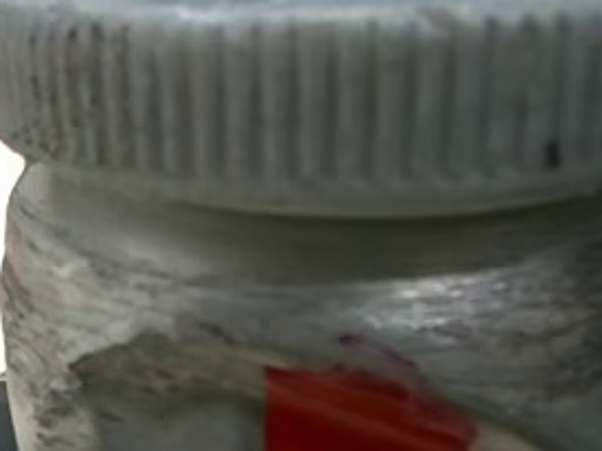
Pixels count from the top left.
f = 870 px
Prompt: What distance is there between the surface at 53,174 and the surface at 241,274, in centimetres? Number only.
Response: 1.5

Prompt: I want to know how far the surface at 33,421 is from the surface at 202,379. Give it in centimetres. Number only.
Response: 1.4

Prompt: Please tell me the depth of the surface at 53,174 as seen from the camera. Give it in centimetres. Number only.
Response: 5.7

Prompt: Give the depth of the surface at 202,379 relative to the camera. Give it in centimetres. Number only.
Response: 5.4

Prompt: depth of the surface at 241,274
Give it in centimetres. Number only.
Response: 5.3

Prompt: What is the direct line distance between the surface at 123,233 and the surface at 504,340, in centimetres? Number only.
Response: 2.5

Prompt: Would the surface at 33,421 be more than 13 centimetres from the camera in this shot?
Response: no

